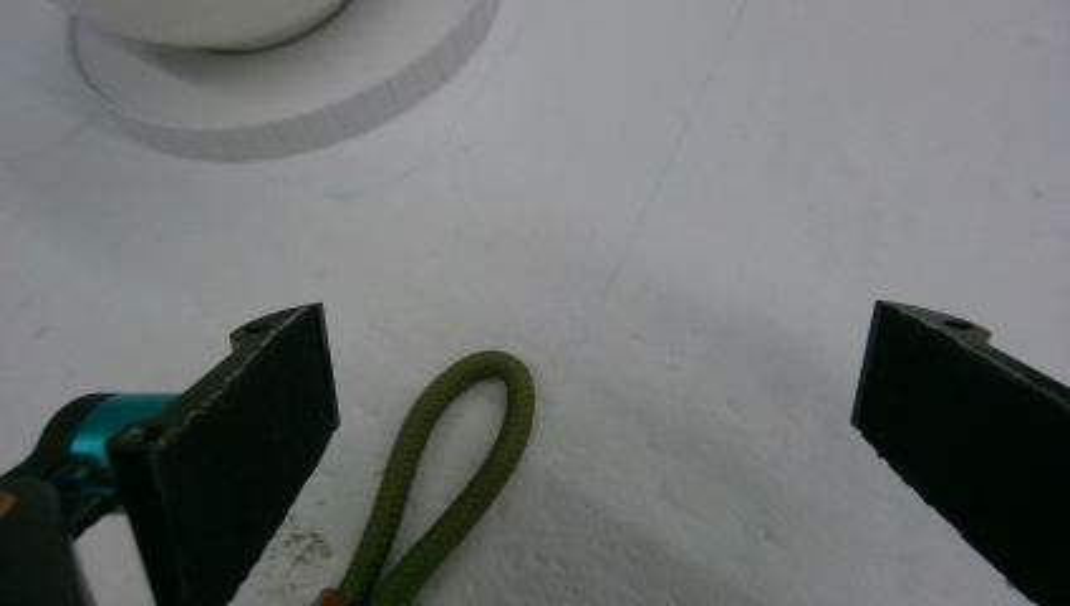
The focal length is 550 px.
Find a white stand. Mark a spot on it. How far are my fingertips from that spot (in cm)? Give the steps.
Where the fingertips would meet: pixel (577, 334), depth ≈ 11.2 cm
White stand: pixel (268, 104), depth ≈ 18.2 cm
Ahead = object depth - fingertip depth = 18.2 - 11.2 = 7.0 cm
Right of the fingertips ≈ -9.7 cm
Down from the fingertips ≈ -7.2 cm
Distance = √(ahead² + right² + down²) = √(7.0² + (-9.7)² + (-7.2)²) = 14.0 cm
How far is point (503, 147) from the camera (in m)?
0.182
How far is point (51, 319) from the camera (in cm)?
16.4
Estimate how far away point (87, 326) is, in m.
0.162
